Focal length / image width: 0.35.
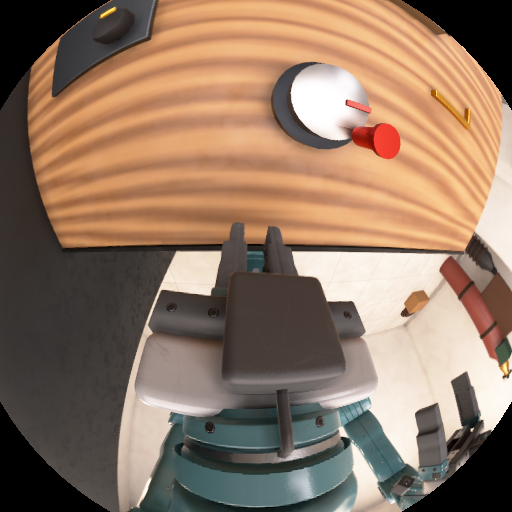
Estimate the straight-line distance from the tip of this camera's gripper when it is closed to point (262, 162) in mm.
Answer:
90

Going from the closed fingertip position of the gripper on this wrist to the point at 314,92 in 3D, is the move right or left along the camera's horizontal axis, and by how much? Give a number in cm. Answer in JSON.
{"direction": "right", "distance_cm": 4.8}

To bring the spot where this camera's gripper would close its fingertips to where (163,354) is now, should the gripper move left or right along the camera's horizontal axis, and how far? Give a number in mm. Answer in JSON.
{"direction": "left", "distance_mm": 30}

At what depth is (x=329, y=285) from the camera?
166.0 centimetres

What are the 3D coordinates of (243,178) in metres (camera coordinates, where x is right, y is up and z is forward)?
(-0.014, 0.088, 0.189)

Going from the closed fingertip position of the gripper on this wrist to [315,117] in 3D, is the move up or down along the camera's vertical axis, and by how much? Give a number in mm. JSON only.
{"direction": "up", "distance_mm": 98}

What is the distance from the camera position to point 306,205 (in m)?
0.212

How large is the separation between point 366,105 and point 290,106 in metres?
0.072

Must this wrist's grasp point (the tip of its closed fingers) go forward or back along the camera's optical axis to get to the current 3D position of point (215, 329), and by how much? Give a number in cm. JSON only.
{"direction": "back", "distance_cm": 9.6}

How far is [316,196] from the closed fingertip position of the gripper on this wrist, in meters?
0.107

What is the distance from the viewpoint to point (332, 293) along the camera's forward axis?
1.748 m

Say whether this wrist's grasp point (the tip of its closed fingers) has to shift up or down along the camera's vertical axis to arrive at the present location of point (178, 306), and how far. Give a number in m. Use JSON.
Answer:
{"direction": "down", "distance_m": 0.037}

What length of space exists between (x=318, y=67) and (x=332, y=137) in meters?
0.068

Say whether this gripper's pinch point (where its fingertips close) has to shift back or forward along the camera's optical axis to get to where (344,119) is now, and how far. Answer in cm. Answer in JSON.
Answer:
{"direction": "back", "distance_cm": 5.2}

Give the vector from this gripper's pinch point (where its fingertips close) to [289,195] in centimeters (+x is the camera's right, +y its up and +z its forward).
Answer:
(4.2, 5.7, 4.6)

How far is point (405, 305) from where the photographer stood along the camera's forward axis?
2043mm

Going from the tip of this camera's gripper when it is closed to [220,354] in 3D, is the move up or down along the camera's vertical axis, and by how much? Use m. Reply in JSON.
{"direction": "down", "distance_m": 0.050}

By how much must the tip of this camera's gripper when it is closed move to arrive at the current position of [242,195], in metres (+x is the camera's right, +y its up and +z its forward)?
(-0.015, 0.056, 0.045)

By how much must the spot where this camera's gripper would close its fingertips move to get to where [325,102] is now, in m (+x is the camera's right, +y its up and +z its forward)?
(0.058, 0.108, -0.060)

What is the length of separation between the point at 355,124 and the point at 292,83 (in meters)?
0.065
